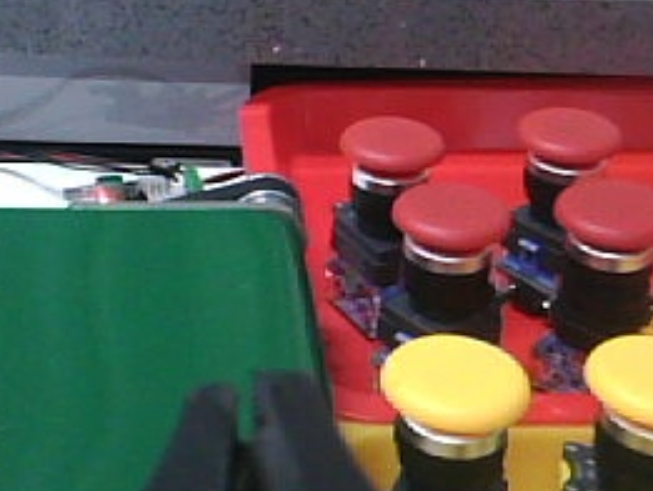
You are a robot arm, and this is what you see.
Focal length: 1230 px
Input: 100 cm — is the point at <464, 61> closer than that to the camera? Yes or no?
Output: yes
Input: Depth reading at the point at <616, 484>?
Output: 34.1 cm
Input: Need depth of the point at <311, 131> from the camera.
Output: 59.0 cm
Input: Tell me how far into the scene the point at <421, 449> sits, measured from the camera.
Output: 32.5 cm
